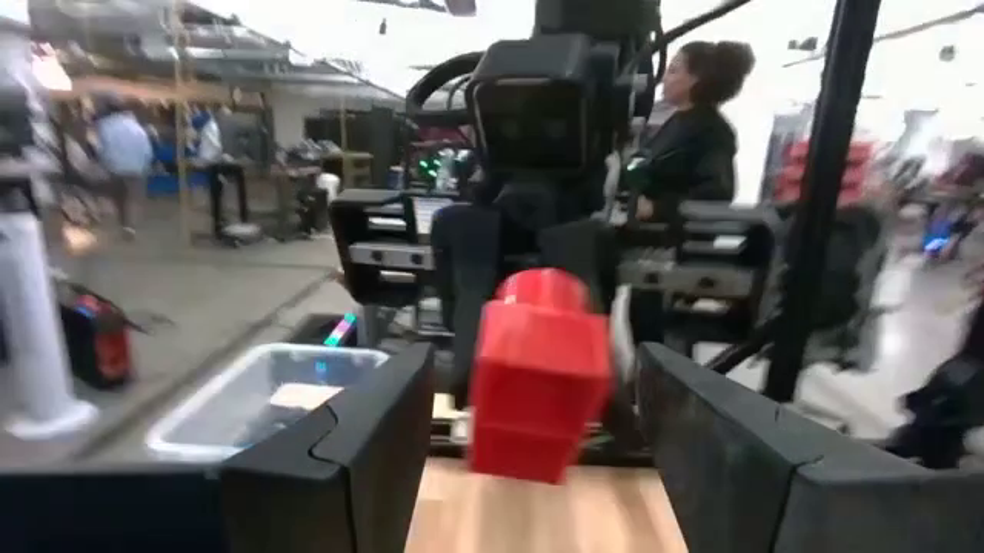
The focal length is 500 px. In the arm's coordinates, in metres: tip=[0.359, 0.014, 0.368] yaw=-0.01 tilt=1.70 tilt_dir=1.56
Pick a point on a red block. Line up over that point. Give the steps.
Red block: at (534, 374)
Spot straight below the gripper: (541, 369)
Gap right in the image ≈ -0.002 m
Gap up in the image ≈ 0.000 m
Image right, in the arm's axes = (cos(yaw), sin(yaw)) = (cos(-0.01), sin(-0.01)) = (1.000, -0.010)
Image up, in the arm's axes = (-sin(yaw), cos(yaw)) = (0.010, 1.000)
Move = gap right × image right + gap up × image up = -0.002 × (1.000, -0.010) + 0.000 × (0.010, 1.000) = (-0.002, 0.000) m
Target = tip + move = (0.359, 0.014) + (-0.002, 0.000) = (0.357, 0.014) m
Length of the move = √((-0.002)² + 0.000²) = 0.002 m
Lined up already (within 0.02 m)? 0.002 < 0.02, so yes
